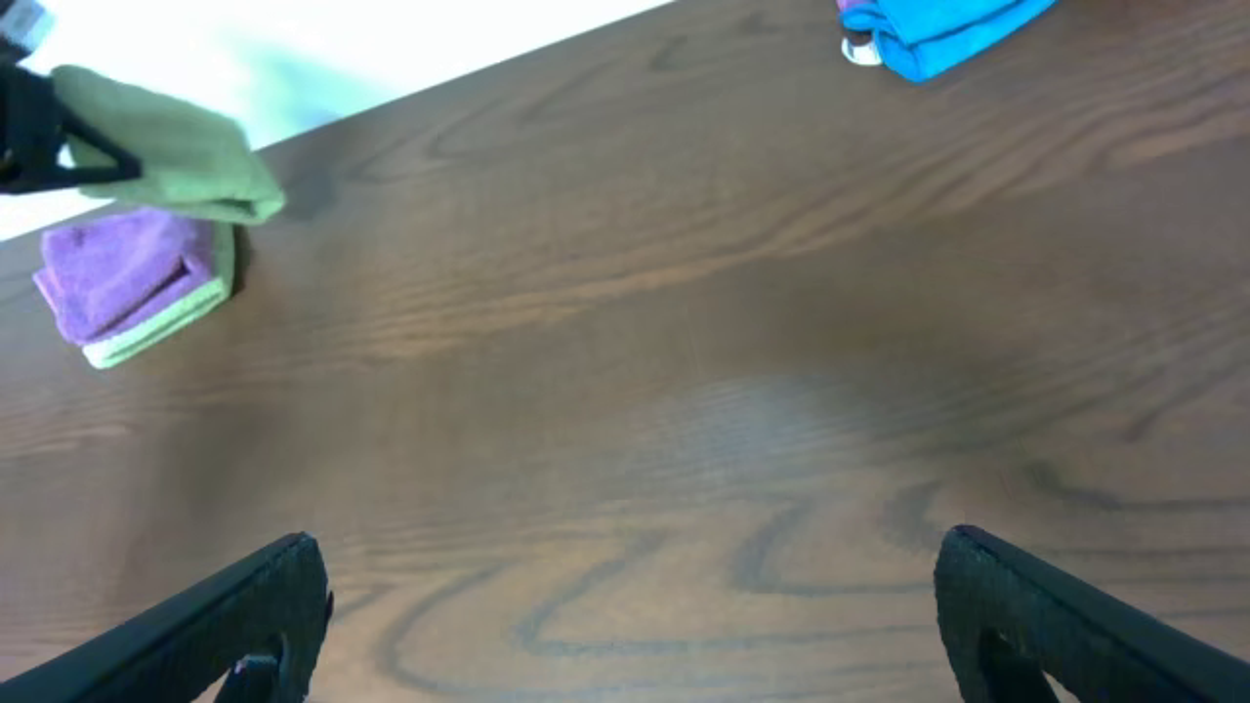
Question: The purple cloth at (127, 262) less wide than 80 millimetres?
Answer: no

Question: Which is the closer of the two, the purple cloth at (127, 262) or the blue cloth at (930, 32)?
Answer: the blue cloth

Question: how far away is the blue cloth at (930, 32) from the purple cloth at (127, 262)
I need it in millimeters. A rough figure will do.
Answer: 727 millimetres

